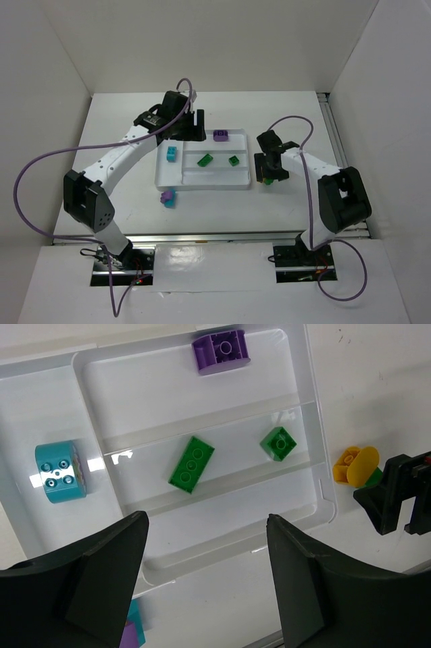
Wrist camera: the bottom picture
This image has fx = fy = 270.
Q1. Looking at the picture, what's the actual width of the long brick near column 192, row 464?
A1. Roughly 0.03 meters

Q2. Looking at the picture, what's the actual width of the square brick near column 277, row 443?
A2. Roughly 0.04 meters

Q3. What's the as-the-crow-flies distance from the long brick near column 192, row 464 to the square brick near column 277, row 443?
A3. Roughly 0.11 meters

Q4. Tell me the actual length of the long brick near column 192, row 464.
A4. Roughly 0.06 meters

Q5. depth from camera for the long brick near column 192, row 464
A5. Roughly 0.33 meters

Q6. Estimate the camera's range to the square brick near column 277, row 443.
A6. Roughly 0.34 meters

